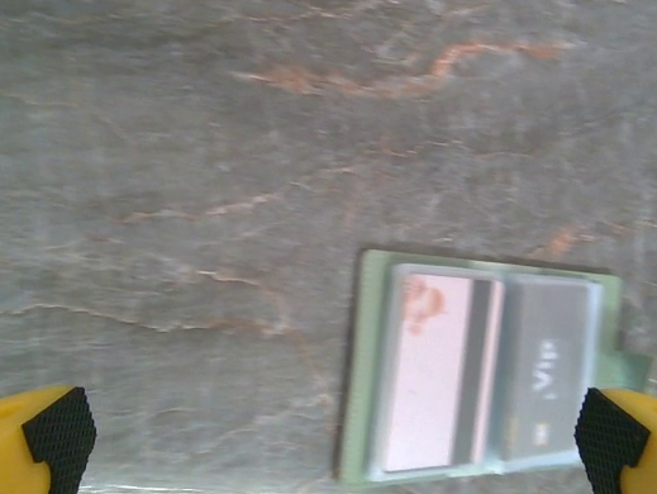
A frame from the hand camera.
Is the point at (642, 55) nearer the camera than the dark-striped card seen at (442, 371), or is it the reverse?
A. the point at (642, 55)
B. the dark-striped card seen at (442, 371)
B
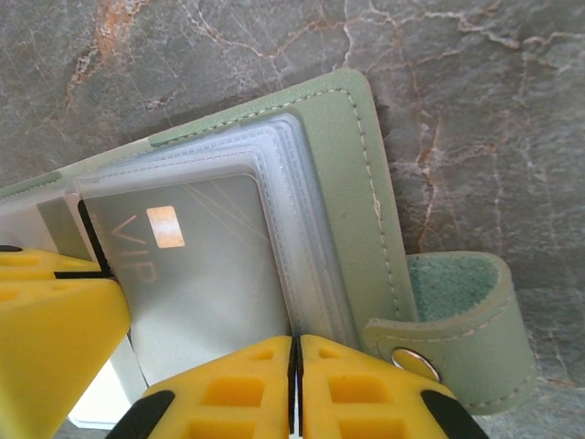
Is the point at (314, 225) nearer the camera than the point at (42, 68), or is it the reverse?
A. the point at (314, 225)
B. the point at (42, 68)
A
